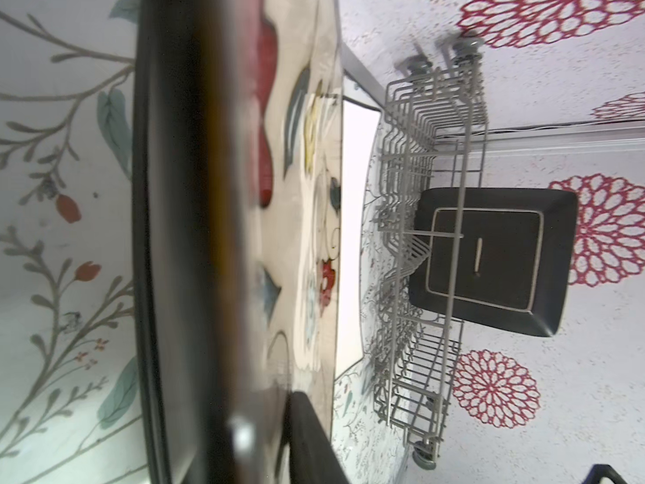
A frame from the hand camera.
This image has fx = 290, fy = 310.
- the spot at 607,196 observed depth: 69.0 cm
- measured distance the spot at 387,33 to the spot at 351,9: 6.3 cm
- the spot at 34,474 distance to camera: 9.1 cm
- the spot at 387,33 vs the spot at 351,9 closest: the spot at 351,9
- farthest of the spot at 298,426 and the spot at 344,331: the spot at 344,331
